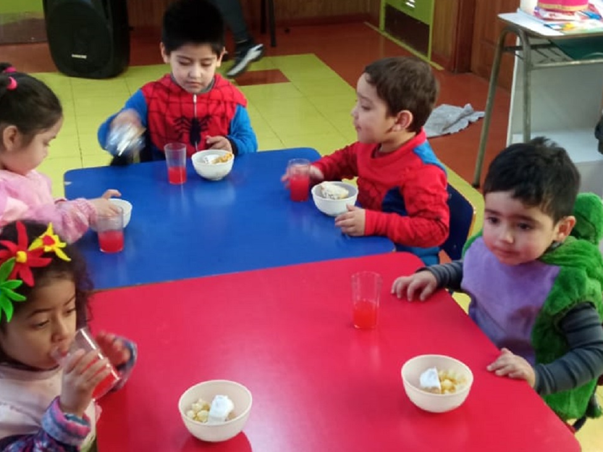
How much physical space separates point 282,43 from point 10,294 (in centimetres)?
580

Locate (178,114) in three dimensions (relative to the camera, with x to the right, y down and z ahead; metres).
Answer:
(-0.44, -0.39, 2.68)

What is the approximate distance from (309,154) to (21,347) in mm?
1470

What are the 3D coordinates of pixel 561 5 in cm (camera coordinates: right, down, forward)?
(122, -103, 354)

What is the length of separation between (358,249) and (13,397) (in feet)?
3.12

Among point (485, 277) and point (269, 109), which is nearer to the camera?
point (485, 277)

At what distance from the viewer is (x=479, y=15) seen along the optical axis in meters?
5.60

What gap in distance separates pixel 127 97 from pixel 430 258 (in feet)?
12.1

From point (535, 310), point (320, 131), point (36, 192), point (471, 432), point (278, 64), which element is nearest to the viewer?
point (471, 432)

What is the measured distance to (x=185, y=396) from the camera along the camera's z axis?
1.29 metres

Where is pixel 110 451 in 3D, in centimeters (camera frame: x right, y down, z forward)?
(-31, 37, 123)

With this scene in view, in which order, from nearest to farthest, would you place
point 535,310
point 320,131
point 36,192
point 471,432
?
point 471,432, point 535,310, point 36,192, point 320,131

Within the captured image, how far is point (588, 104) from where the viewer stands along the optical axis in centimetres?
402

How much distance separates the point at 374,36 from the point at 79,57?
2.63 meters

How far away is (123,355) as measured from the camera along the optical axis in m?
1.39

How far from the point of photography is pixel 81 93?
5491mm

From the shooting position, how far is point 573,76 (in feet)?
13.0

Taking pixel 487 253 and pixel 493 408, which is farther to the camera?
pixel 487 253

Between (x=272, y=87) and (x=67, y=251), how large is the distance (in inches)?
175

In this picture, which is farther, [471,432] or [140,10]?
[140,10]

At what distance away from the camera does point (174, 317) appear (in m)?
1.59

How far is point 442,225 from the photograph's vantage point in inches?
82.3

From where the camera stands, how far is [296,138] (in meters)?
4.71
